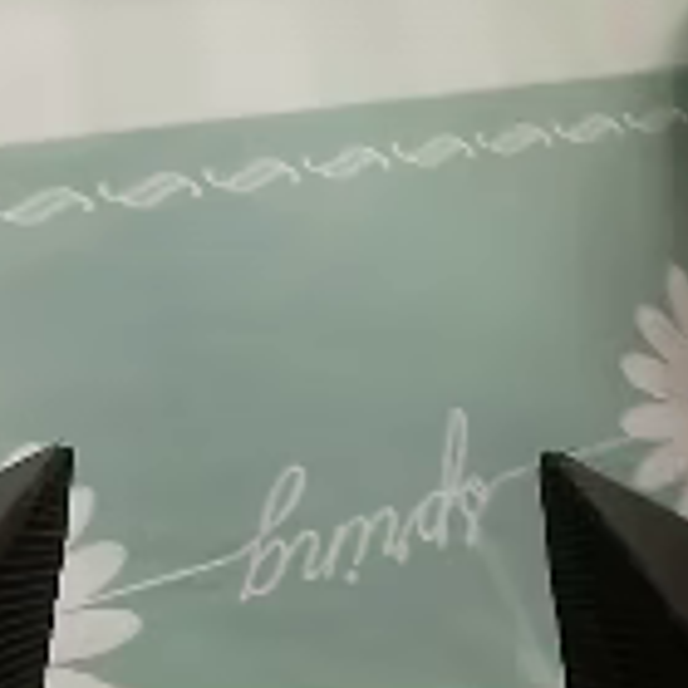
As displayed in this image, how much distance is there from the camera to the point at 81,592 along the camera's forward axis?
0.341 meters

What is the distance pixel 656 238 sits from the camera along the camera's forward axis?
44.9 centimetres

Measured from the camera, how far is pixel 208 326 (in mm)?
362

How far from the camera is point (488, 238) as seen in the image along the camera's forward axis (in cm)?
41.2

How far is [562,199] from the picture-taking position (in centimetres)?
42.8

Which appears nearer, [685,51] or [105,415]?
[105,415]

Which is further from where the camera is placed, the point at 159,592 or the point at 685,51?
the point at 685,51

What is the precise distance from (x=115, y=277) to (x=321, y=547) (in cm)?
10.8

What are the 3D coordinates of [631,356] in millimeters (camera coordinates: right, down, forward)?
(107, 5, 442)

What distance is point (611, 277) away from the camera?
43.8cm

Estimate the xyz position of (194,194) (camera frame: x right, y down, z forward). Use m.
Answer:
(-0.046, -0.046, 0.361)

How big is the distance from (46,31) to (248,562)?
0.170 meters

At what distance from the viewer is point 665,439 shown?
448 millimetres

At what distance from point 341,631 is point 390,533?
35 millimetres

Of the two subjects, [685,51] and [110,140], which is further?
[685,51]

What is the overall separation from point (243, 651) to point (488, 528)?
0.318 feet

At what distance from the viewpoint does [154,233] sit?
0.354 metres

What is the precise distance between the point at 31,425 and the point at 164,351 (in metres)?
0.045

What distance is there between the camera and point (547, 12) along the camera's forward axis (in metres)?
0.428

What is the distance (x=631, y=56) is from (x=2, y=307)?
10.03 inches

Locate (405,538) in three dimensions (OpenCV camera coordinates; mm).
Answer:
(20, 64, 392)
